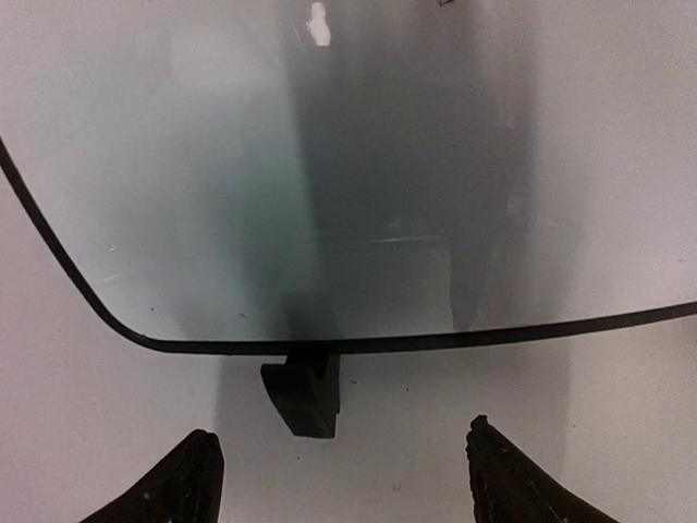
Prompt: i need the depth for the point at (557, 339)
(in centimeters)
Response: 11.3 cm

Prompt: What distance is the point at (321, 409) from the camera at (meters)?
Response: 0.103 m

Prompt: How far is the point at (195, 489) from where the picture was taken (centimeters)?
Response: 8.0 cm

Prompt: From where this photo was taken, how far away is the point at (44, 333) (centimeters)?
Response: 15.1 cm

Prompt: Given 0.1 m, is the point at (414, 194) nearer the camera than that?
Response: Yes

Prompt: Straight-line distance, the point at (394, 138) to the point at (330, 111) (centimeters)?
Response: 1.3 cm

